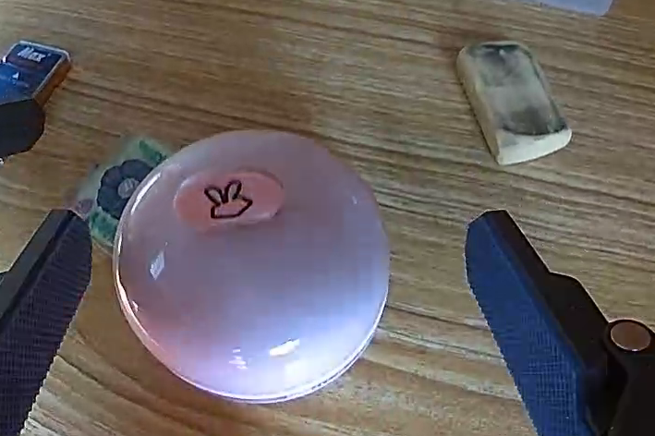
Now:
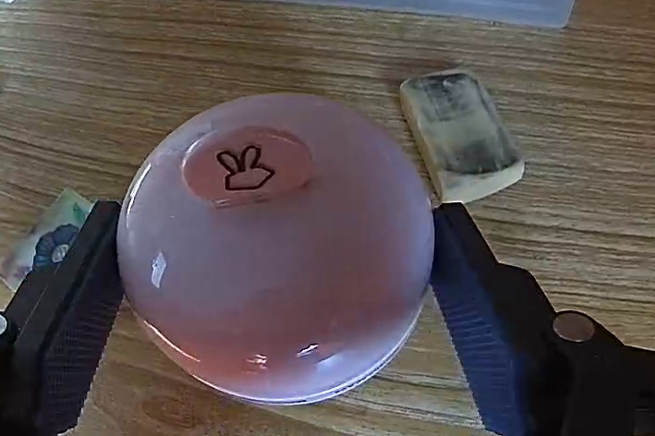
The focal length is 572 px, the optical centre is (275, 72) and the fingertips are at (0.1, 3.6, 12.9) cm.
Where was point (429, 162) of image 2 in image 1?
[486, 122]
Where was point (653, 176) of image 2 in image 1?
out of view
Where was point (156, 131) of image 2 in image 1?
[220, 81]
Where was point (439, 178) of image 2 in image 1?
[496, 137]
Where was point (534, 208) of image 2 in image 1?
[576, 172]
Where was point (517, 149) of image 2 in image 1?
[565, 117]
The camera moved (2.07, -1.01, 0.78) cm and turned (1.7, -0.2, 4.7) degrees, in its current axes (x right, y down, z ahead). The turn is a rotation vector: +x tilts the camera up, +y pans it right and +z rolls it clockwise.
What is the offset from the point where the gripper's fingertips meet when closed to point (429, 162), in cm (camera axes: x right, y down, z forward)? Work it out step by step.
In image 1: (486, 122)
Lens distortion: too large to triangulate
Estimated depth ≈ 14.8 cm
Right of the camera = (x - centre x) × depth / focal length = (429 - 275) × 14.8 / 572 = 4.0 cm
Down from the camera = (y - centre y) × depth / focal length = (162 - 72) × 14.8 / 572 = 2.3 cm
Offset = (right, down, depth) - fingertips = (4.0, 2.3, 14.8) - (0.1, 3.6, 12.9) = (3.9, -1.3, 1.9) cm
If I closed now, would that point be between the fingertips? no
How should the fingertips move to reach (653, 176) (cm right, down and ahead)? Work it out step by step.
In image 1: out of view, so can't triangulate
Estimated depth ≈ 13.6 cm
Right of the camera ≈ 10.8 cm
Down from the camera ≈ 3.0 cm
Offset = (right, down, depth) - fingertips = (10.8, 3.0, 13.6) - (0.1, 3.6, 12.9) = (10.7, -0.6, 0.7) cm
If I closed now, would that point be between the fingertips? no
